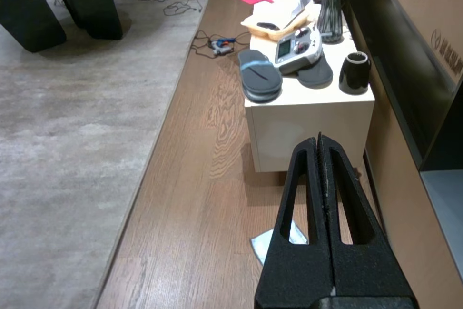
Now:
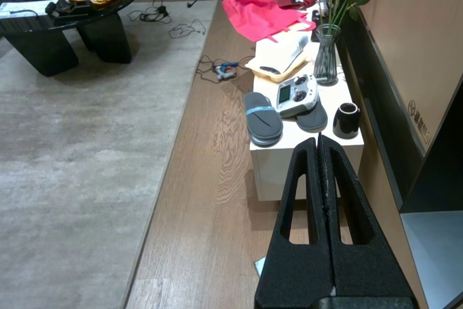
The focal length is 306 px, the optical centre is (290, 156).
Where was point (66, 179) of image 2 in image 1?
[46, 154]
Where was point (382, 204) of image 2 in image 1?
[396, 169]
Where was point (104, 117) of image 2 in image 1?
[91, 91]
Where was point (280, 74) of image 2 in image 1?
[280, 30]
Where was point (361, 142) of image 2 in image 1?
[371, 98]
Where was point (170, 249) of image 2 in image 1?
[157, 226]
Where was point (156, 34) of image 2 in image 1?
[149, 11]
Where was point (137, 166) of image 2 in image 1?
[124, 140]
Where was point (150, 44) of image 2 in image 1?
[142, 21]
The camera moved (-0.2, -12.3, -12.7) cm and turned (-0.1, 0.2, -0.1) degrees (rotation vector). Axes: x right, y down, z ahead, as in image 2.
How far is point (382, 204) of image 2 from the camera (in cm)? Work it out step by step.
Same point in image 1: (396, 169)
Lens distortion: small
Corrected for the turn = (396, 169) rotated by (0.1, -0.2, 0.1) degrees = (395, 169)
Shift in y = 169 - 204 = -35 px
Pixels from centre = 169 - 156 = 13 px
Depth = (focal length * move down - pixels from centre * move ahead) / shift = (306 * (-12.3) - 13 * (-12.7)) / (-35) = (-3763.8 - (-165.1)) / (-35) = -3598.7 / (-35) = 102.8 cm
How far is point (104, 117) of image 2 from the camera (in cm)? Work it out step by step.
Same point in image 1: (91, 91)
Lens distortion: small
Corrected for the turn = (91, 91) rotated by (0.1, -0.2, 0.1) degrees = (90, 90)
Shift in y = 90 - 117 = -27 px
Pixels from centre = 90 - 156 = -66 px
Depth = (focal length * move down - pixels from centre * move ahead) / shift = (306 * (-12.3) - (-66) * (-12.7)) / (-27) = (-3763.8 - 838.2) / (-27) = -4602 / (-27) = 170.4 cm
